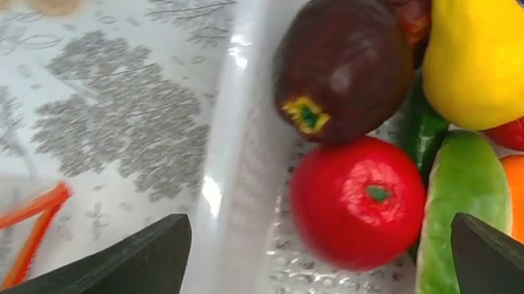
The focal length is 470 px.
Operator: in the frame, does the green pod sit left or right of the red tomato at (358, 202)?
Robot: right
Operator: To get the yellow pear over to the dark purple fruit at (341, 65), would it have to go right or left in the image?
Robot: left
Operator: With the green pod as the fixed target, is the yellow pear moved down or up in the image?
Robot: down
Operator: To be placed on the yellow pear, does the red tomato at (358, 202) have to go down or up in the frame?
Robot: up
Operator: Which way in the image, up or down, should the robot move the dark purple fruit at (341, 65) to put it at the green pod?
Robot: down
